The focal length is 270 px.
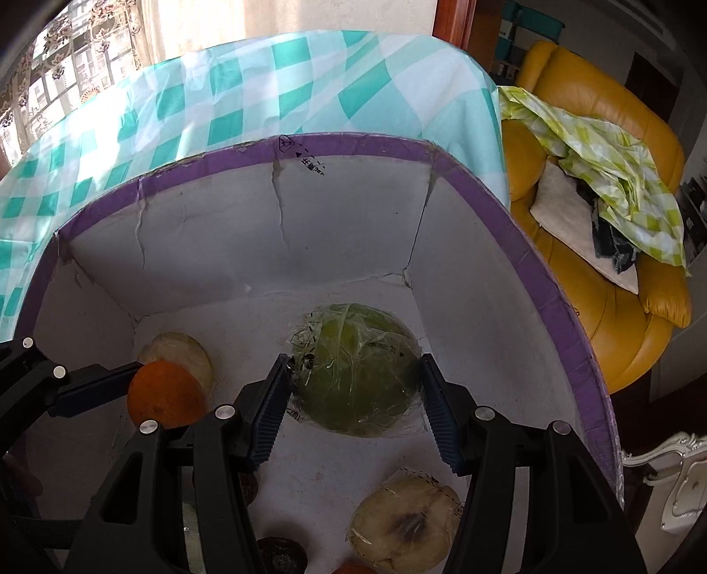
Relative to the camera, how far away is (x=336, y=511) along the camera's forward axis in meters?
0.129

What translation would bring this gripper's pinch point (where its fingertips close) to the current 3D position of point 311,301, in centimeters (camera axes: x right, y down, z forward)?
(-3.4, -3.1, 7.2)

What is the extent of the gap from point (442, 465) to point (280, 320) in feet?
0.500

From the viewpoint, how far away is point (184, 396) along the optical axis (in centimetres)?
9.7

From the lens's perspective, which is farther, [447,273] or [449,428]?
[447,273]

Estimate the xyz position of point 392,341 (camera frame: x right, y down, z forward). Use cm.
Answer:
(1.4, 1.9, 10.3)

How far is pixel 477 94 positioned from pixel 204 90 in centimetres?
43.2

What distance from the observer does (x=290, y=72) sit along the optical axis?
30.0 cm

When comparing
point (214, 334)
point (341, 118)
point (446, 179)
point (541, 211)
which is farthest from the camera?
point (541, 211)

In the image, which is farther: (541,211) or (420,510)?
(541,211)

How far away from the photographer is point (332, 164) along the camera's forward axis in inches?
5.25

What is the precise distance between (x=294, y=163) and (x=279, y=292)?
4.05 inches

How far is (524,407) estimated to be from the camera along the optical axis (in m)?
0.097

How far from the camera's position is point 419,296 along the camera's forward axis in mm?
196

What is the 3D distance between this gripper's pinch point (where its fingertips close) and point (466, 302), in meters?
0.067

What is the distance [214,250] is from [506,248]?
0.548 feet

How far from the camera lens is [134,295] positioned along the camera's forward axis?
0.163m

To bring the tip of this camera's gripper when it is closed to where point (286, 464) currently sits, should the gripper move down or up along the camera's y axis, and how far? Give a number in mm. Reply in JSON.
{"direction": "down", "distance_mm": 71}

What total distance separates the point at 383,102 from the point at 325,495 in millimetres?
282

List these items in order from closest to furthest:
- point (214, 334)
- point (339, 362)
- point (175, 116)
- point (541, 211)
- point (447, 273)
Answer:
point (339, 362), point (447, 273), point (214, 334), point (175, 116), point (541, 211)

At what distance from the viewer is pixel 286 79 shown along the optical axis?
0.992ft

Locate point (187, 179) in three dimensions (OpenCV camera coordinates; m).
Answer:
(-0.091, -0.062, 0.118)

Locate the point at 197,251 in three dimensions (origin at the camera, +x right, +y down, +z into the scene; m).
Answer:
(-0.104, -0.027, 0.156)

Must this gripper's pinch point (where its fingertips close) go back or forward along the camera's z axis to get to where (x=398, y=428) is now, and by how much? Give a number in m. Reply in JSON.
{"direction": "back", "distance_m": 0.026}

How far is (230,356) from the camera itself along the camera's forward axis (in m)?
0.177

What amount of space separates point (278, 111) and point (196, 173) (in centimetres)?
26.9

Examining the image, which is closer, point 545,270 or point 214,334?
point 545,270
